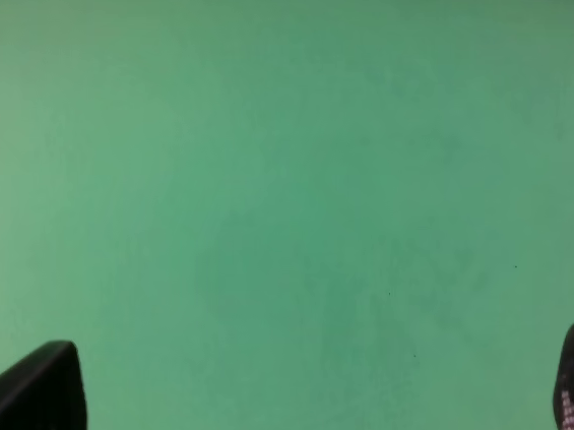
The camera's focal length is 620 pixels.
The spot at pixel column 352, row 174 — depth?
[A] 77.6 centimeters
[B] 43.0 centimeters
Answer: B
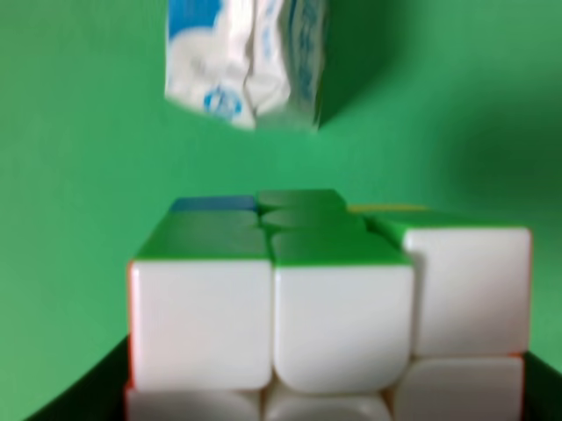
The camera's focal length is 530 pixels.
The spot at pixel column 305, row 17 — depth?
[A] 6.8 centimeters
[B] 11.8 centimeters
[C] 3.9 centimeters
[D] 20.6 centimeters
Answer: D
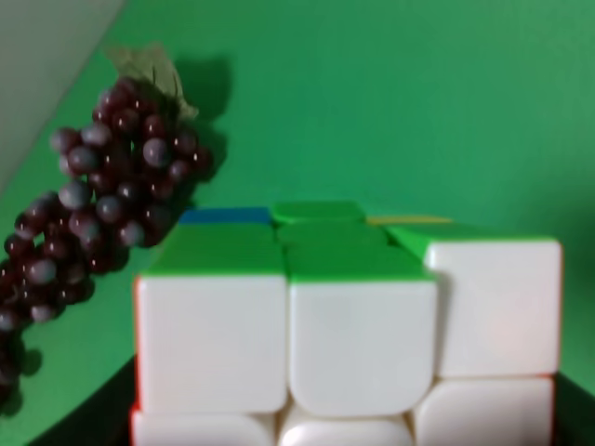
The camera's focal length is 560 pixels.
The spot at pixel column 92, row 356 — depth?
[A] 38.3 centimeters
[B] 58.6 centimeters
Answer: A
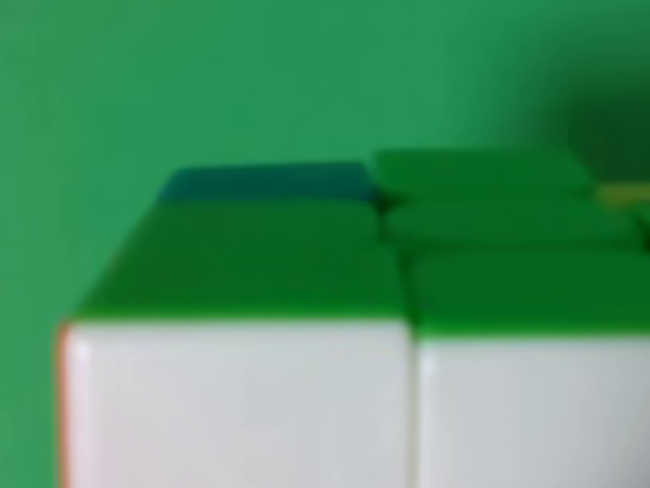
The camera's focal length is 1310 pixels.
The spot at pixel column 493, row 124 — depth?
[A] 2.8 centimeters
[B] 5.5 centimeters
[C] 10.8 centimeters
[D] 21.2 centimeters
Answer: D
